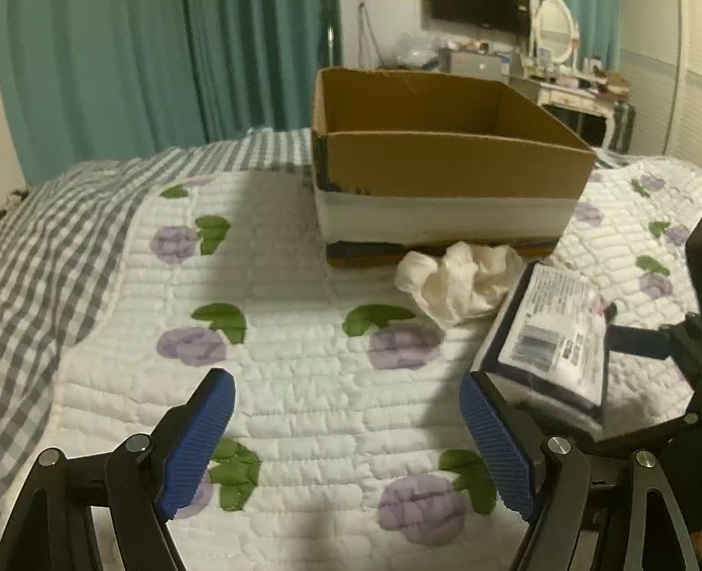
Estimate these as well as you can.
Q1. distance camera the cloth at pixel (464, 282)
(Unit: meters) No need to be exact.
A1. 0.21 m.

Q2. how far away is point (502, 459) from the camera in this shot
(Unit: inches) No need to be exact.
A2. 3 in.

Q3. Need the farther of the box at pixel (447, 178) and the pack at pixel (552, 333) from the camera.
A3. The box.

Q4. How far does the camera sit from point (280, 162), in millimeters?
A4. 366 mm.

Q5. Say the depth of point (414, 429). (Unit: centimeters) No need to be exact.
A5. 17 cm.

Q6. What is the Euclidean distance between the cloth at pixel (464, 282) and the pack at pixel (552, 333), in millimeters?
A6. 68 mm.

